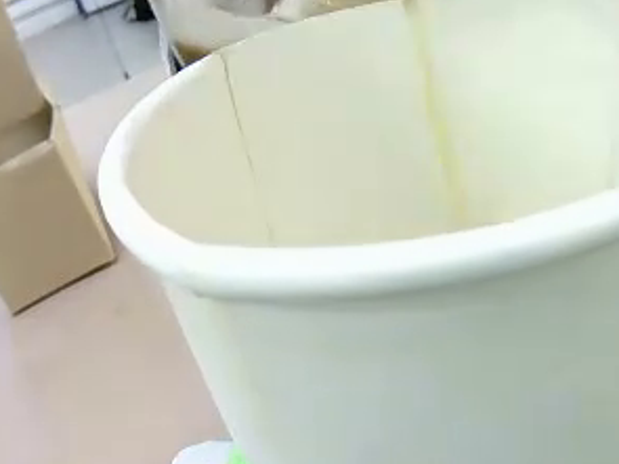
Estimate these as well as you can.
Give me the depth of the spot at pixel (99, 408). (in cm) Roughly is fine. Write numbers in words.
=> Thirty-eight centimetres.
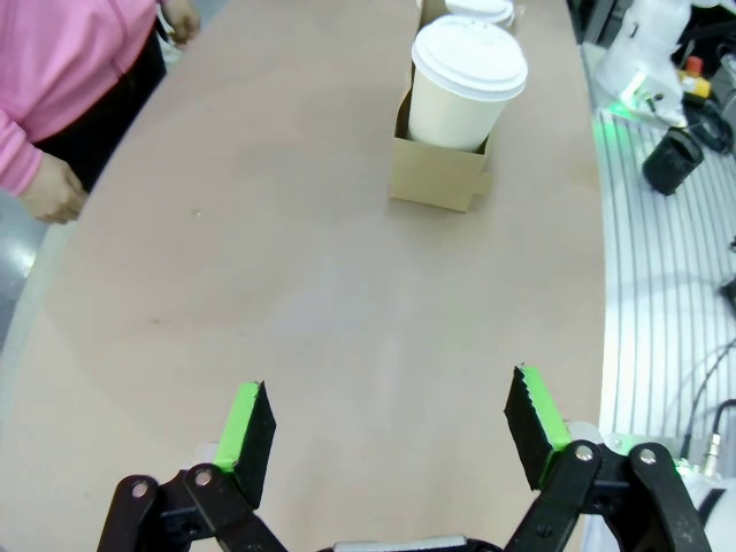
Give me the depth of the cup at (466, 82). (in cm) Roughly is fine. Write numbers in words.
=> Twenty-seven centimetres.
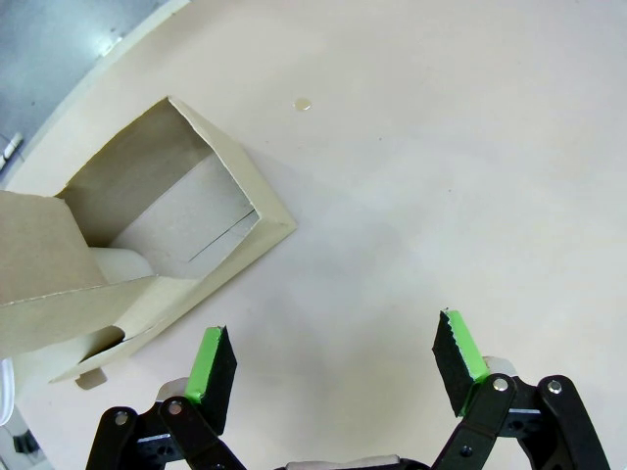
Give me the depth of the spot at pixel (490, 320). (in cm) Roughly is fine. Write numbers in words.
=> Twenty-two centimetres.
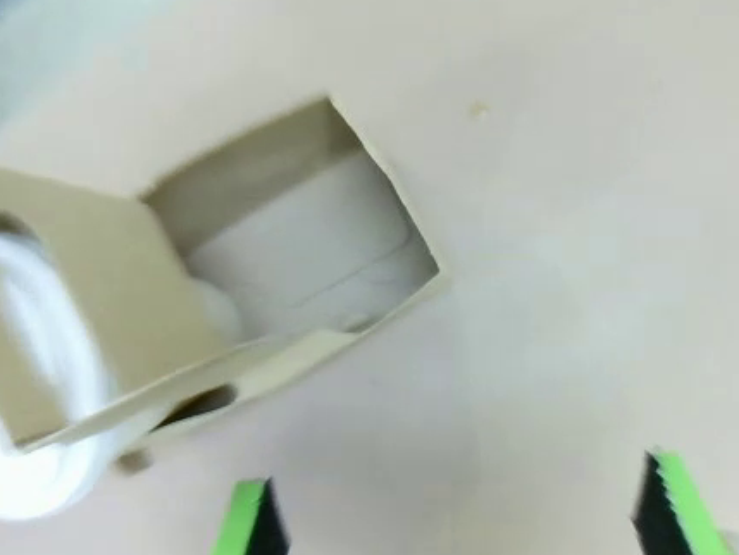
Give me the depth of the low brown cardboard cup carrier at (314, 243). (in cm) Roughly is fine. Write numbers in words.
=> Thirty-four centimetres.
